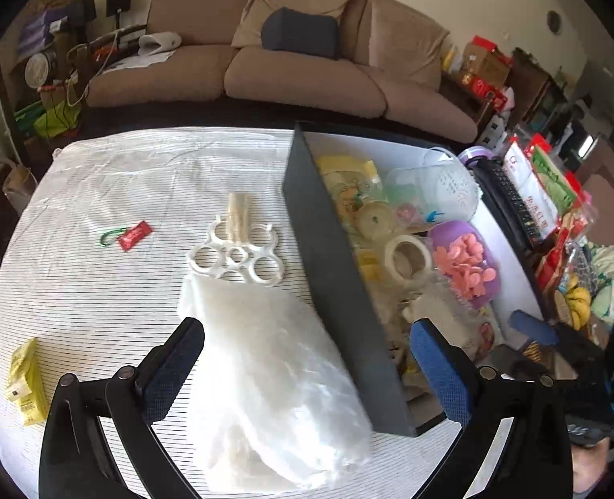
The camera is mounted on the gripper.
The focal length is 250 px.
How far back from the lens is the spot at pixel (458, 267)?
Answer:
11.1 in
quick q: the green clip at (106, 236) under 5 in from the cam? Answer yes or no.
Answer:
no
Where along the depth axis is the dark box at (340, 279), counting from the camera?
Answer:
7.8 in
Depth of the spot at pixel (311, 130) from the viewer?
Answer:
11.3 in
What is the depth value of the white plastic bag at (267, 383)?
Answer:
6.6 in
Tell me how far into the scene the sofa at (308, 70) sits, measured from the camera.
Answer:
30.5 in
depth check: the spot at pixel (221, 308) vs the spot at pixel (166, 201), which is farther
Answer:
the spot at pixel (166, 201)
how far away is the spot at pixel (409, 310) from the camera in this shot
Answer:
8.3 in
